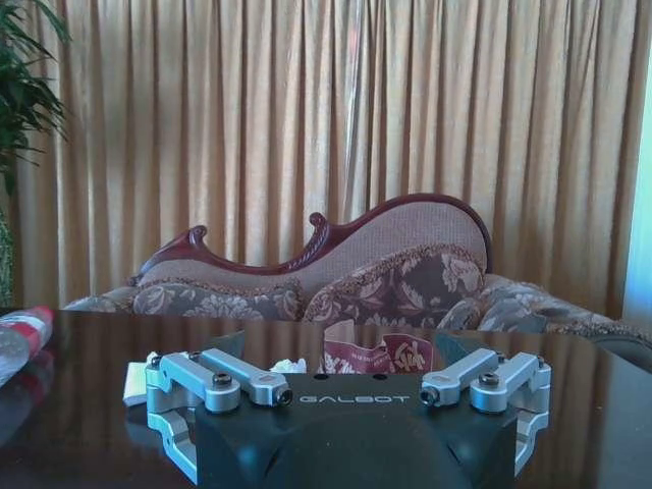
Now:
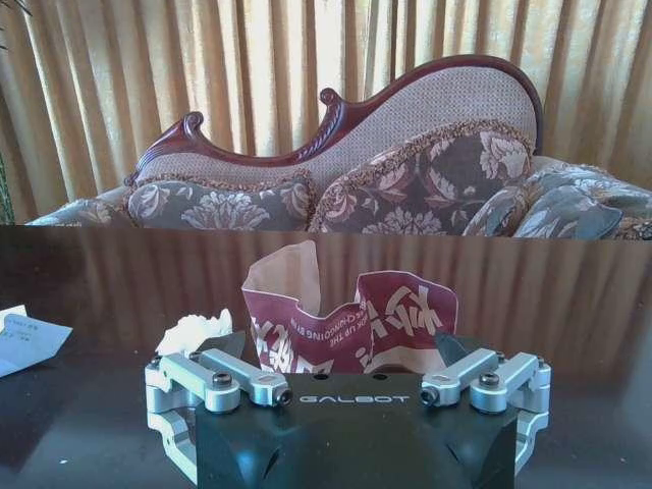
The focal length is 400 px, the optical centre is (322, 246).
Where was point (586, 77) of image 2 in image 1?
[522, 213]
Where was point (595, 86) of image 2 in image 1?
[530, 219]
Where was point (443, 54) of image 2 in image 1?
[409, 191]
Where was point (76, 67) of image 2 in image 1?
[93, 182]
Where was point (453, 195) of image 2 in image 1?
[422, 304]
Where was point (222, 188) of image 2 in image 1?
[221, 292]
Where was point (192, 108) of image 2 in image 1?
[191, 222]
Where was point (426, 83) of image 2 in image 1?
[396, 212]
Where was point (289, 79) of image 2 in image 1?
[280, 202]
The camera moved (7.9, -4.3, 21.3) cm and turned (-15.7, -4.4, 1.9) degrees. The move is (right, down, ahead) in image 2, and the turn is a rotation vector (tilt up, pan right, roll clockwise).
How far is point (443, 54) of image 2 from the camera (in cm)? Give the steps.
Same point in image 1: (409, 191)
Lens distortion: small
Corrected for the turn = (409, 191) rotated by (15.7, 4.4, -1.9) degrees = (447, 65)
Disparity in y = 65 - 54 = 11 px
Pixels from centre = 65 - 246 = -181 px
Depth = (focal length * move down - pixels from centre * move ahead) / disparity = (400 * (-4.3) - (-181) * 21.3) / 11 = (-1720 - (-3855.3)) / 11 = 2135.3 / 11 = 194.1 cm
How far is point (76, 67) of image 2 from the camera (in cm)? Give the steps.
Same point in image 1: (93, 182)
Lens distortion: small
Corrected for the turn = (93, 182) rotated by (15.7, 4.4, -1.9) degrees = (112, 75)
Disparity in x = 112 - 76 = 36 px
Pixels from centre = 112 - 322 = -210 px
Depth = (focal length * move right - pixels from centre * move ahead) / disparity = (400 * 7.9 - (-210) * 21.3) / 36 = (3160 - (-4473)) / 36 = 7633 / 36 = 212.0 cm
